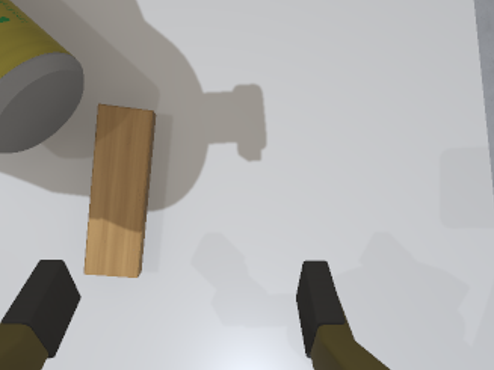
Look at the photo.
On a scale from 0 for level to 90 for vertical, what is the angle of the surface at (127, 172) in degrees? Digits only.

0

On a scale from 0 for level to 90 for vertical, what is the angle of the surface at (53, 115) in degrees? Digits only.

90

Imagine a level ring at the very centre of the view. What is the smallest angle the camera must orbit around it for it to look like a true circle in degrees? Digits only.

8

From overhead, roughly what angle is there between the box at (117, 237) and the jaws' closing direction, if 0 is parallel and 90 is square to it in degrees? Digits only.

84

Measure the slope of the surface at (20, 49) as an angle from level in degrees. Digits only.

37

